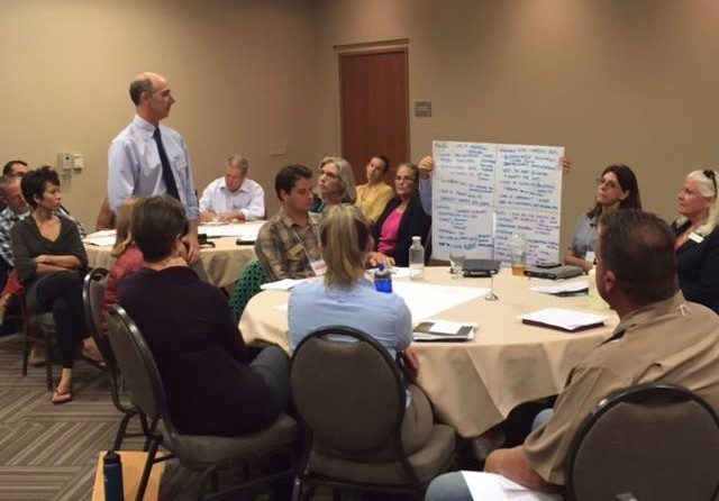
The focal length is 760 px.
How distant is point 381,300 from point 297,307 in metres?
0.29

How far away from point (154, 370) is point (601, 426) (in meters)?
1.37

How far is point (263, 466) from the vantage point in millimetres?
3266

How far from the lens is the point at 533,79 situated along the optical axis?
274 inches

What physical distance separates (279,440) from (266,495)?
25.1 inches

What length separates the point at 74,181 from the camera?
6727mm

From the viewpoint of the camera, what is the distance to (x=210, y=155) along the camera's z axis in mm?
7715

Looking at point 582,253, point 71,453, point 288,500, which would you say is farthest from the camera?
point 582,253

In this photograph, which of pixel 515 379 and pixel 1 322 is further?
pixel 1 322

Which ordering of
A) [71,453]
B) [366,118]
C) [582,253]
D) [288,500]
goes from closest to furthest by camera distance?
[288,500] → [71,453] → [582,253] → [366,118]

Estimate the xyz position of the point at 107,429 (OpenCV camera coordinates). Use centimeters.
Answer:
(-129, 92, 389)

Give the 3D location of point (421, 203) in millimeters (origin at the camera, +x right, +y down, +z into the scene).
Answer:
(416, -311, 5062)

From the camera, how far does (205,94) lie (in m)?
7.64

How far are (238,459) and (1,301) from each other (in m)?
3.44

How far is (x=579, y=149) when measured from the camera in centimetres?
679

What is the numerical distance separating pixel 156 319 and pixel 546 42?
5.40 m

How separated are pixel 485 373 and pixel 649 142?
4537mm

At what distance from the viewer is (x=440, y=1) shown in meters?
7.49

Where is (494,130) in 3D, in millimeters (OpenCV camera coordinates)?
(1298, -1147, 7277)

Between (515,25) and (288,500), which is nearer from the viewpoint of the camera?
(288,500)

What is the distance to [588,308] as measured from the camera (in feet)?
9.82

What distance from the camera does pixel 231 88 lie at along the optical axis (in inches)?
310

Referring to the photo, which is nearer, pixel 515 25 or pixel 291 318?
pixel 291 318
